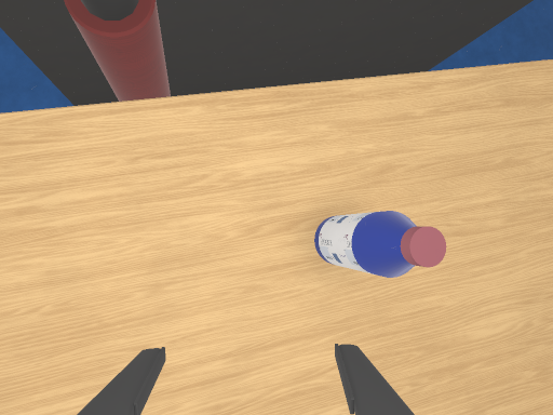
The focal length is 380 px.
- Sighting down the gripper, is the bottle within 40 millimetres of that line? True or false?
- false
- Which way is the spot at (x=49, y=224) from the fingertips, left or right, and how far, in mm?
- Taken left-right from the claw, the spot at (x=49, y=224) is located 219 millimetres left.
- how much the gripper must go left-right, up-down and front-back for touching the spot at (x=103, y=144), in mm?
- Measured from the fingertips in the gripper frame, the spot at (x=103, y=144) lies 171 millimetres left, 61 millimetres up and 286 millimetres forward.
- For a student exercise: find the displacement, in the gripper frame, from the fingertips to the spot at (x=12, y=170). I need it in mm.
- Relative to the gripper's fingertips, the spot at (x=12, y=170) is positioned 253 millimetres left, 36 millimetres up and 261 millimetres forward.
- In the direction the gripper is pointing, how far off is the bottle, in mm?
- Along where the gripper points, the separation between its tips and the bottle is 174 millimetres.
